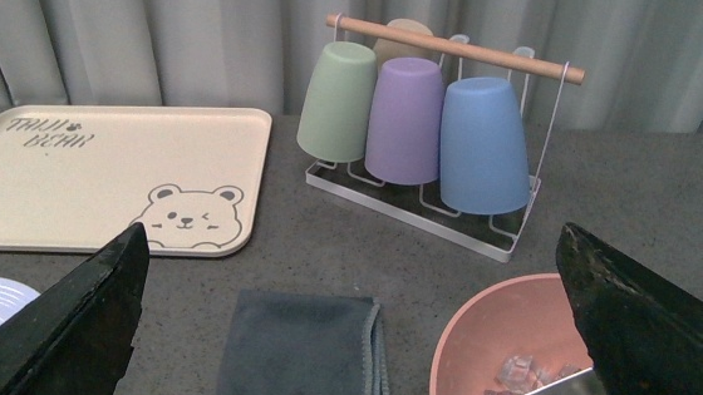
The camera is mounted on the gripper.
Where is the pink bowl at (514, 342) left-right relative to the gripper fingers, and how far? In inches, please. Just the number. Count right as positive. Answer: 5.3
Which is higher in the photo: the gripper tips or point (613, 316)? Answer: the gripper tips
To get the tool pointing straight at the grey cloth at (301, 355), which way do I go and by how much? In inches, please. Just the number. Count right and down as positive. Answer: [-0.3, 10.7]
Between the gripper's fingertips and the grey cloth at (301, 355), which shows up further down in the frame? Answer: the grey cloth at (301, 355)
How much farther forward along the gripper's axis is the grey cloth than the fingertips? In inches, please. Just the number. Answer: 6.4
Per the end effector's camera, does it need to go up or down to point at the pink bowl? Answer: down
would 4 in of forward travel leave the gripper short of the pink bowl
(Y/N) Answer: Y
